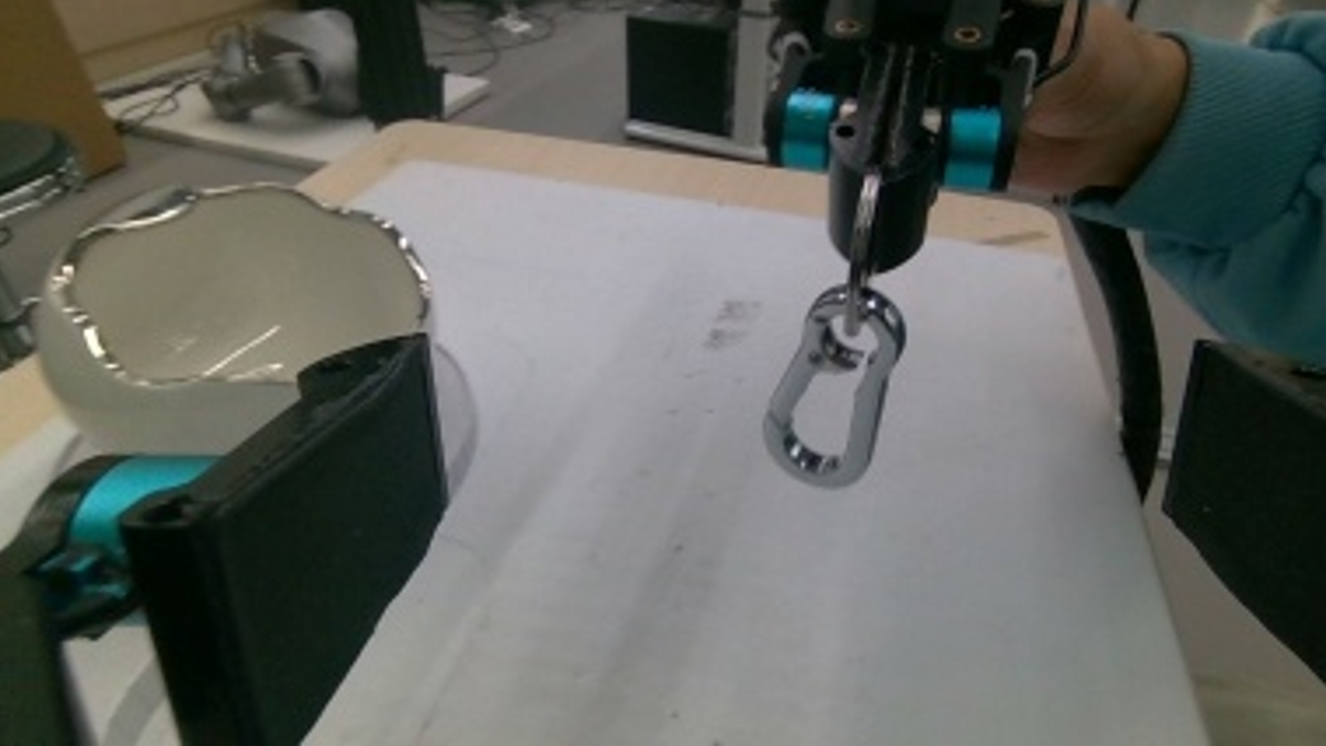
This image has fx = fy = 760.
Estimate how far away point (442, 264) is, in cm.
47.6
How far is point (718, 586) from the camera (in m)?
0.299
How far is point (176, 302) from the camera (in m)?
0.310
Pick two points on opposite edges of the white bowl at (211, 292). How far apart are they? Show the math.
Actual size ≈ 12.9 cm
Edges: (61, 399), (359, 215)
Size in pixels = √((359 - 61)² + (399 - 215)²) = 350 px
